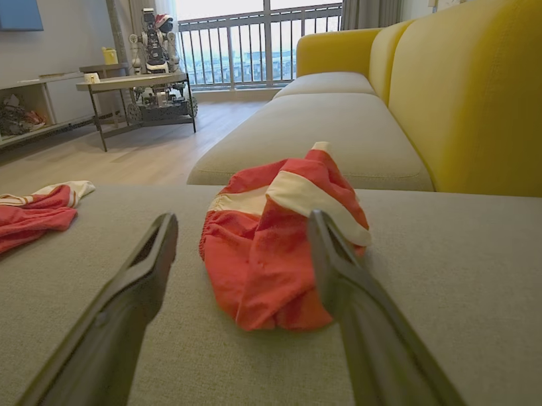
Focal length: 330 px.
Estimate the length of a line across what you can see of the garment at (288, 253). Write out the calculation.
Real size ≈ 16.1 cm
Endpoints: (257, 167), (316, 328)
Size in pixels = √((316 - 257)² + (328 - 167)²) = 171 px
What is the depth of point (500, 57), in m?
0.521
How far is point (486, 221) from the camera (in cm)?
39.3
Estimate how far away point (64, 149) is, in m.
2.516
